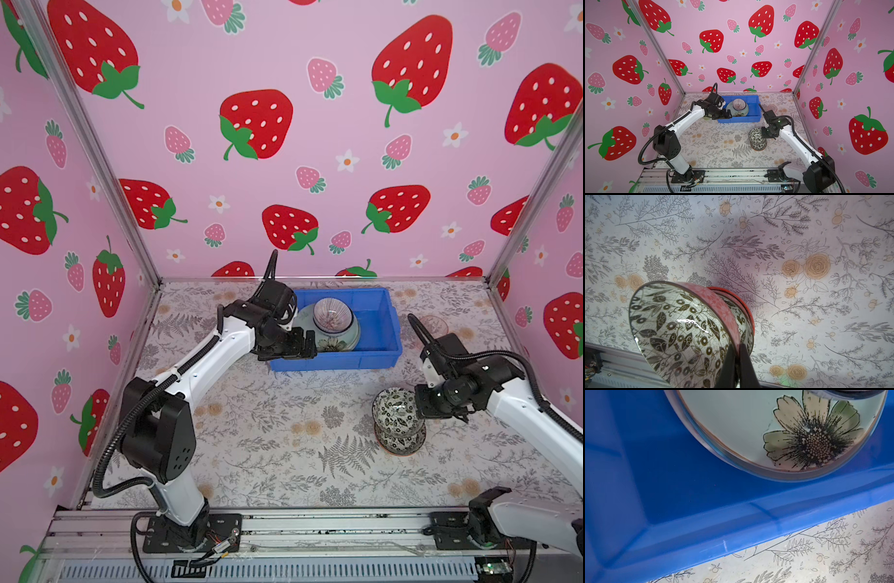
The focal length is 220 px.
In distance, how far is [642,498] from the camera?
21.6 centimetres

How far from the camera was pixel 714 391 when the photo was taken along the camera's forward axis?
0.190m

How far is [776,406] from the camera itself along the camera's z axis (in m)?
0.200

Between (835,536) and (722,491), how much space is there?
0.148m

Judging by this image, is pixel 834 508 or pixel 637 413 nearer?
pixel 834 508

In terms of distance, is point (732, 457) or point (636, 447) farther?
point (636, 447)

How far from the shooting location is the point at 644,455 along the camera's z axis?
8.50 inches

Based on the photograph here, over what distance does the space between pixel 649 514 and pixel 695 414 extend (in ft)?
0.314

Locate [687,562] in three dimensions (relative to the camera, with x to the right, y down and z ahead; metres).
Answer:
(-0.029, 0.042, 0.132)

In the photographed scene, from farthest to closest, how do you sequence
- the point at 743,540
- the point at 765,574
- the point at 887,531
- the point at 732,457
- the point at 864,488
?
the point at 887,531
the point at 765,574
the point at 732,457
the point at 864,488
the point at 743,540

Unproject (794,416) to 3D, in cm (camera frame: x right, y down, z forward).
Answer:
(5.1, -5.9, 20.2)

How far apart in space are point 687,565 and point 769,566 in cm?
13.4

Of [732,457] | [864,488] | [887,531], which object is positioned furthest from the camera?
[887,531]

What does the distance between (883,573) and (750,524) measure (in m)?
0.249

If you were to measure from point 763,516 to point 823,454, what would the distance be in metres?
0.090

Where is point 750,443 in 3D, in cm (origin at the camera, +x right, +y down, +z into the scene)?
(1.1, -3.3, 19.2)

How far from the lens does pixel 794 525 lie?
0.140m

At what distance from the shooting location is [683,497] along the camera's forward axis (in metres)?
0.221

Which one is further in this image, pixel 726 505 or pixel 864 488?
pixel 726 505

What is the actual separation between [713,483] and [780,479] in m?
0.067

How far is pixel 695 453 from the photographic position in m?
0.221

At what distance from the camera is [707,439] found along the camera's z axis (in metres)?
0.187

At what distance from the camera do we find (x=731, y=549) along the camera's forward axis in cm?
13.5
